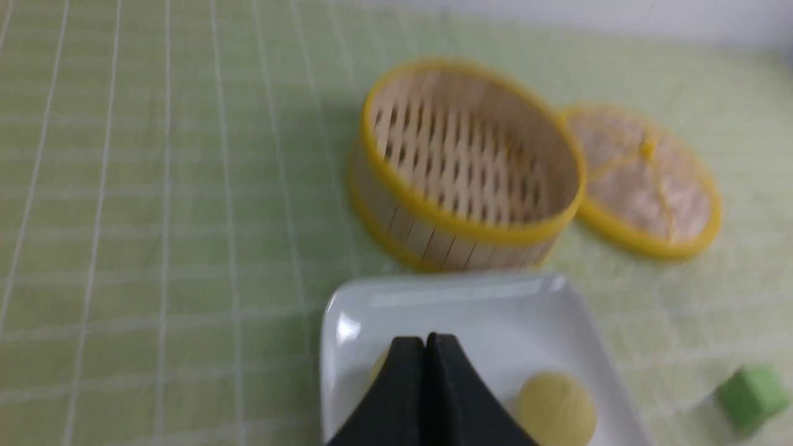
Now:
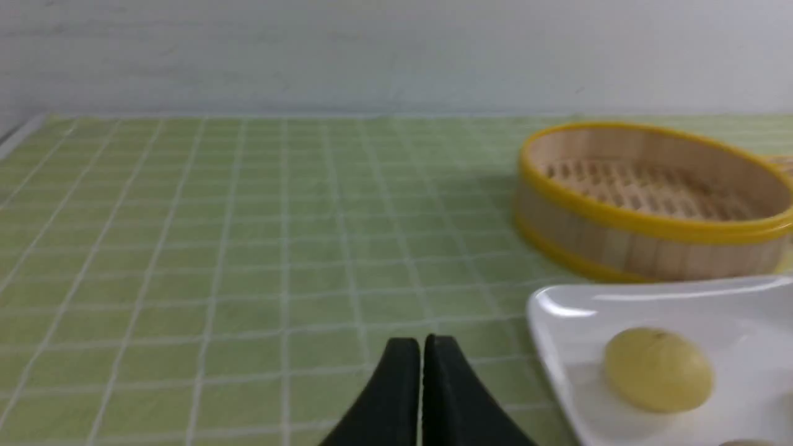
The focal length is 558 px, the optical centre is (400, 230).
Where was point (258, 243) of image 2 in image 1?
[69, 188]
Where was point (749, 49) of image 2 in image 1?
out of view
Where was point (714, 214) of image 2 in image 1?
[515, 190]
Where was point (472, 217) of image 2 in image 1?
[306, 166]
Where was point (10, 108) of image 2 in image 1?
out of view
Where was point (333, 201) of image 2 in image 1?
[160, 133]
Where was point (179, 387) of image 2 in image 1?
out of view
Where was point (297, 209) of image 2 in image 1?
[118, 142]
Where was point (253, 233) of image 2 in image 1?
[64, 174]
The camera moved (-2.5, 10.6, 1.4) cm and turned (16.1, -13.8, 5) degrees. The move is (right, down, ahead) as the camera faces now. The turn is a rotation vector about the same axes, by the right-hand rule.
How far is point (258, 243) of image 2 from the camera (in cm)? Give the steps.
In image 1: (69, 188)
Lens distortion: small
Corrected for the turn = (69, 188) rotated by (-16.1, 13.8, -5) degrees = (230, 365)
Parallax in y = 365 - 243 = 122 px
Pixels from centre = 365 - 230 = 135 px
Depth = (focal length × move down - pixels from centre × move ahead) / parallax = (558 × 10.6 - 135 × 1.4) / 122 = (5914.8 - 189) / 122 = 5725.8 / 122 = 46.9 cm
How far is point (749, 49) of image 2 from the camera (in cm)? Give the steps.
In image 1: out of view, so can't triangulate
Estimated depth ≈ 83.9 cm
